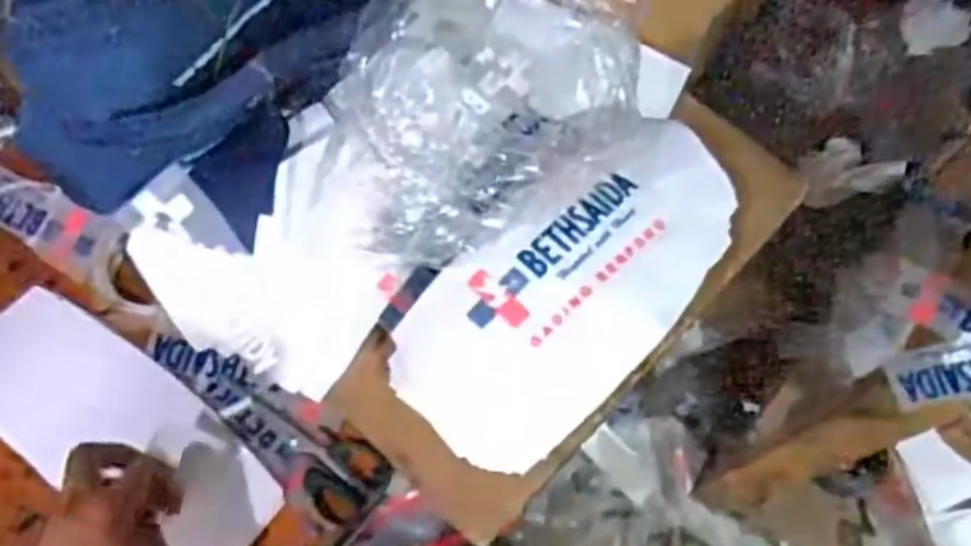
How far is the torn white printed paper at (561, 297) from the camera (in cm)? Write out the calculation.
Endpoints: (706, 148), (430, 423)
True size: about 28.6 cm
Apparent size = sqrt((706 - 430)^2 + (423 - 148)^2) = 390 px
Focal length: about 850 px
Depth = focal length * true size / apparent size = 850 * 28.6 / 390 = 62.3 cm
